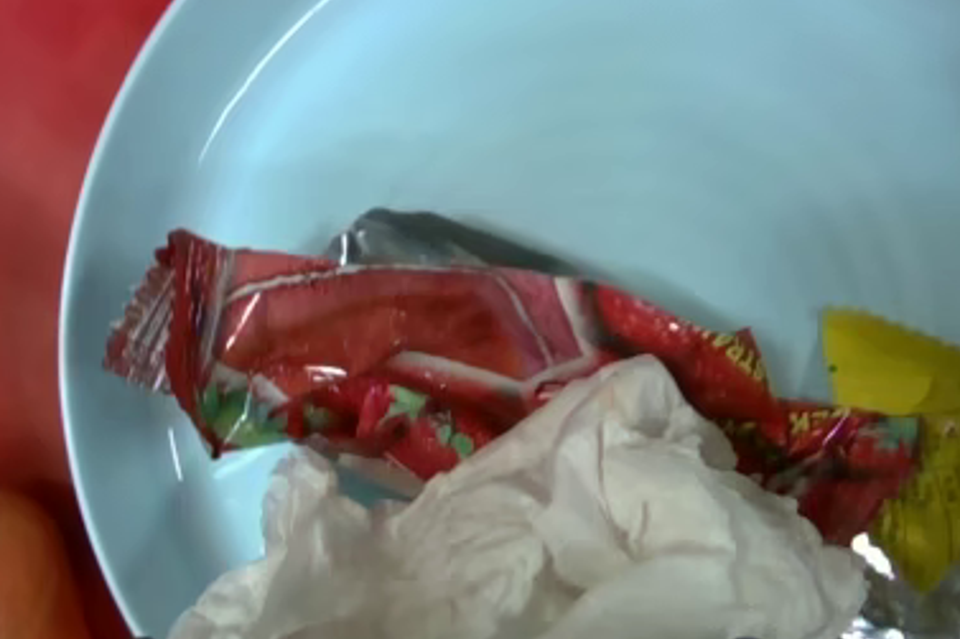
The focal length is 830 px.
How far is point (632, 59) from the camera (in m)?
0.144
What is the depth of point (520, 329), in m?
0.120
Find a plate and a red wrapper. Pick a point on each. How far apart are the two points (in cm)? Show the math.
Plate: pixel (798, 120), depth ≈ 14.4 cm
Red wrapper: pixel (385, 360), depth ≈ 12.4 cm
Offset across the image ≈ 8.2 cm
Depth offset = 14.4 - 12.4 = 2.0 cm
Straight-line distance = √(offset across the image² + depth offset²) = √(8.2² + 2.0²) = 8.4 cm
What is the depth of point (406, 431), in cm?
12.2
